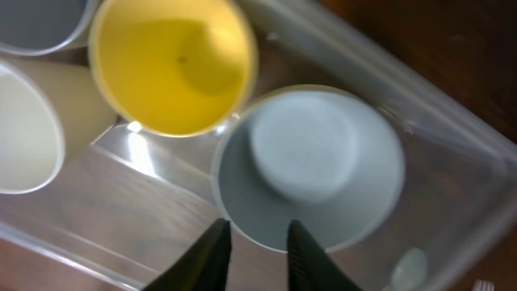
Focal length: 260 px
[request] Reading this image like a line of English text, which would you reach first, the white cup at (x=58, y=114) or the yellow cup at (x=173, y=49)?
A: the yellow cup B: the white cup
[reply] B: the white cup
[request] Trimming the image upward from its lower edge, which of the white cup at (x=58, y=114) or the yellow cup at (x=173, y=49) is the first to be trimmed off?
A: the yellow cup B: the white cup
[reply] B: the white cup
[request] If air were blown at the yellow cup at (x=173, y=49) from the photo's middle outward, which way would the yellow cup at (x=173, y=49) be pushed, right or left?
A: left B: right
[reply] A: left
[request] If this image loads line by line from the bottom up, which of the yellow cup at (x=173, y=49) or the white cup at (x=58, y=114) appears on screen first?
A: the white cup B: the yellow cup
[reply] A: the white cup
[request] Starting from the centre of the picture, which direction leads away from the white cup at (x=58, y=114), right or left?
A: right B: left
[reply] A: right
